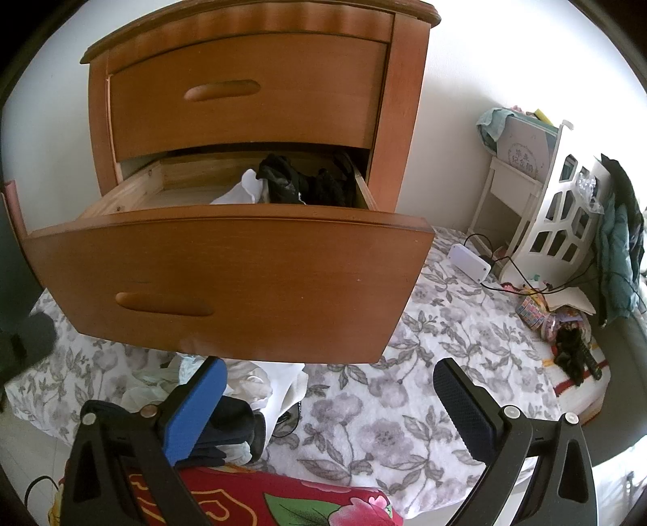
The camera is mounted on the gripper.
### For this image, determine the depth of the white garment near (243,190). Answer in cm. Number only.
24.6

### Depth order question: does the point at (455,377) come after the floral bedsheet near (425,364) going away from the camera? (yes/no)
No

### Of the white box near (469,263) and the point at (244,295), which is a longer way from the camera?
white box near (469,263)

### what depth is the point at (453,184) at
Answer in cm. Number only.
66.0

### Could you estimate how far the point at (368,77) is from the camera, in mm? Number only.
211

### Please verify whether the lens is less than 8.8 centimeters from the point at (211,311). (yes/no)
No

